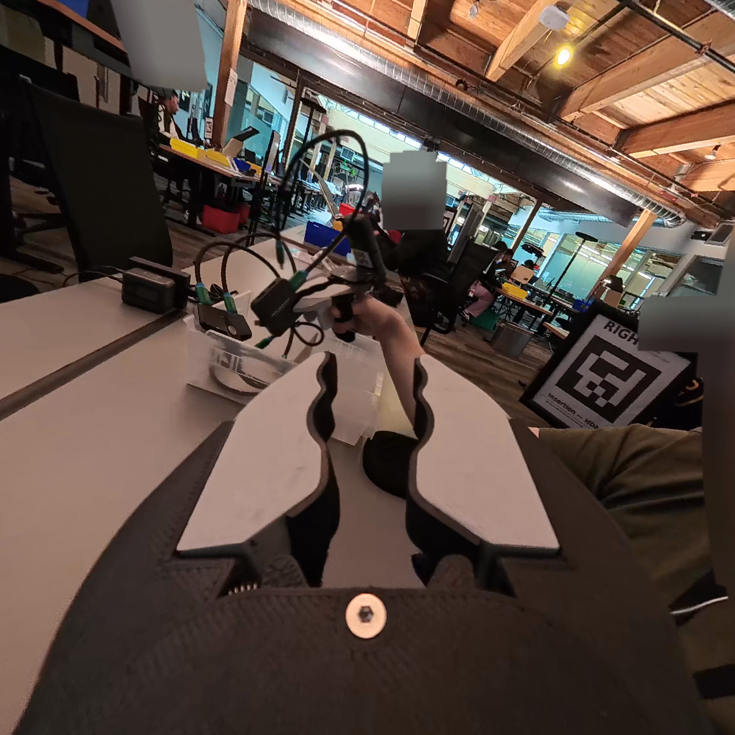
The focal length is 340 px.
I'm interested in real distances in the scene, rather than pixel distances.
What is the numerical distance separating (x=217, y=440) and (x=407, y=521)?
0.051 metres

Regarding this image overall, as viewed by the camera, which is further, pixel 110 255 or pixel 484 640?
pixel 110 255

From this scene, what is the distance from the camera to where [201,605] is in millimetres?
53

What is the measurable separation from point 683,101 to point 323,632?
655.3 centimetres

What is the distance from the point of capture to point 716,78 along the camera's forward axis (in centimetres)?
357.6

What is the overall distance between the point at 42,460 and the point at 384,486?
0.360 m

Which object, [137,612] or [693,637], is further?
[693,637]

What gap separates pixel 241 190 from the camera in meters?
4.722

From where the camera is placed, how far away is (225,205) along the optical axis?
14.538 feet

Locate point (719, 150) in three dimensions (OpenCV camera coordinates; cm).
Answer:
(494.9, -302.8, 474.8)

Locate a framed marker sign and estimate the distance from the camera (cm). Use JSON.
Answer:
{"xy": [602, 379], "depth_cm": 78.0}

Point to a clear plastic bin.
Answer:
(235, 370)

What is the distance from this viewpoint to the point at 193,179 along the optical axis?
3.918 meters

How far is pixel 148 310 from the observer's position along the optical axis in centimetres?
64.6

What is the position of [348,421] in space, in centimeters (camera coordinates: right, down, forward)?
(-2.7, 8.1, 49.3)

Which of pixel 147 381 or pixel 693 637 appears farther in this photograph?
pixel 147 381

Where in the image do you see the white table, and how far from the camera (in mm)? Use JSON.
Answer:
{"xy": [82, 435], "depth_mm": 363}

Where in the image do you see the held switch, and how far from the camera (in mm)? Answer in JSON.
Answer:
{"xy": [279, 306], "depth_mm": 459}

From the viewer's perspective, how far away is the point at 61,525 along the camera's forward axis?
282 millimetres

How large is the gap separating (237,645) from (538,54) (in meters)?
6.459

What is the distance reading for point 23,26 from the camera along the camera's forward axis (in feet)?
7.014
